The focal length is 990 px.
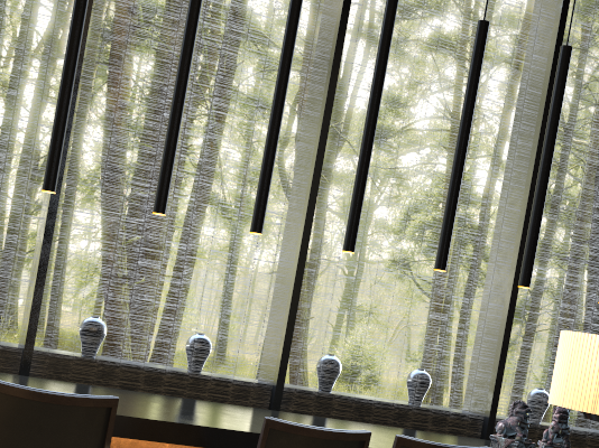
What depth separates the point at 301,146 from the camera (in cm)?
606

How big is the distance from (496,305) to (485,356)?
14.5 inches

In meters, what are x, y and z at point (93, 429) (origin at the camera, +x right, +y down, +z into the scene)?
(-0.76, 0.75, 3.57)

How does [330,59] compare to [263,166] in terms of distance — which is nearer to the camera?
[263,166]

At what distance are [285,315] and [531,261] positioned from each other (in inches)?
61.4

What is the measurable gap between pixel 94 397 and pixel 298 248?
103 inches

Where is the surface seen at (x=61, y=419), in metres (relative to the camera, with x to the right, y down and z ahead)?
(-0.86, 0.70, 3.51)

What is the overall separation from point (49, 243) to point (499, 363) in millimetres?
2971

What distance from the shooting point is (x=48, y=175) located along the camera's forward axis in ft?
14.1

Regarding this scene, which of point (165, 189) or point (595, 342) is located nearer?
point (595, 342)

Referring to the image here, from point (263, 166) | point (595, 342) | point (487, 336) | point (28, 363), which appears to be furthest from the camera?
point (487, 336)

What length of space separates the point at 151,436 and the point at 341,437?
817 mm

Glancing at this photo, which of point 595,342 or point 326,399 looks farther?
point 326,399

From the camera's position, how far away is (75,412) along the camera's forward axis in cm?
352

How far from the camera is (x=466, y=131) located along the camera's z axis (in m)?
5.04

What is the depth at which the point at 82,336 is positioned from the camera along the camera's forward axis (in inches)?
219

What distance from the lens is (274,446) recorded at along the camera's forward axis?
382 centimetres

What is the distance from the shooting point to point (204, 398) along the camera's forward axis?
5.80 m

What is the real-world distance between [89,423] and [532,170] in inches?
155

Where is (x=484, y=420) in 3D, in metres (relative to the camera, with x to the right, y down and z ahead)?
(1.21, 1.29, 6.47)

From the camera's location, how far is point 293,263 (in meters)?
6.03

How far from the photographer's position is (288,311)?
234 inches

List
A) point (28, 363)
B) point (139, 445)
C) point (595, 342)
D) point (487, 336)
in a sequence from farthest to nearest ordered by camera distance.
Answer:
1. point (487, 336)
2. point (28, 363)
3. point (139, 445)
4. point (595, 342)
